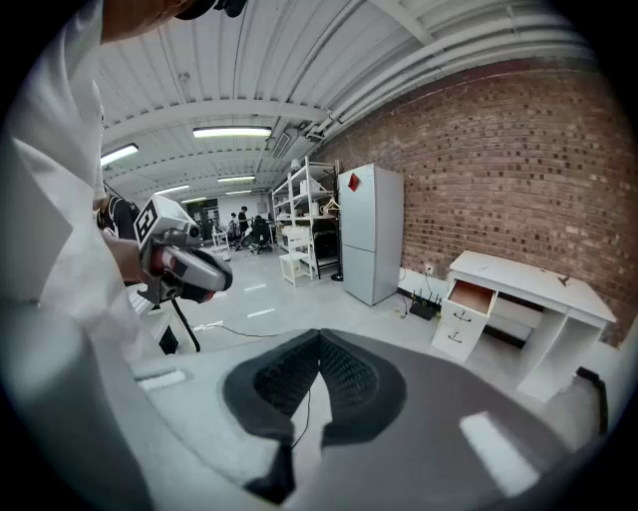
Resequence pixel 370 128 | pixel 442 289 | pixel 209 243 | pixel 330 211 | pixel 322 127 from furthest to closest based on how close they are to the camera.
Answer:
1. pixel 209 243
2. pixel 330 211
3. pixel 322 127
4. pixel 370 128
5. pixel 442 289

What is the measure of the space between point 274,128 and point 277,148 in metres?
0.67

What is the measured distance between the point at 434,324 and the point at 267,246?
15.854 ft

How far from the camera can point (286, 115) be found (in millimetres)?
1735

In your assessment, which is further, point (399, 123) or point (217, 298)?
point (217, 298)

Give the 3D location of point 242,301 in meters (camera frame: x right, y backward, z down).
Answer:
(-1.142, -2.028, 0.702)

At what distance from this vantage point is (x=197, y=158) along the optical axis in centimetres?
284.0

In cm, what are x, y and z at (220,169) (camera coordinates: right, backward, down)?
(-308.6, -382.4, -264.0)

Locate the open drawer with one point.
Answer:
(471, 296)

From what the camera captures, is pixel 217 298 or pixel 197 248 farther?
pixel 217 298

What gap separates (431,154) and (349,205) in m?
1.06

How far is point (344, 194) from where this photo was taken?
5.471 ft

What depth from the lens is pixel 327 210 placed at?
110.97 inches

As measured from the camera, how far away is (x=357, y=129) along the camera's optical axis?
193.4 cm

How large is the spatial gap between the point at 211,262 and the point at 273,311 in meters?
1.78

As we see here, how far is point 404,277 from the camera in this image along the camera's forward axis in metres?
1.83

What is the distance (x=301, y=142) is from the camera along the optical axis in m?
2.63

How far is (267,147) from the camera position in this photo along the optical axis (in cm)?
321.6
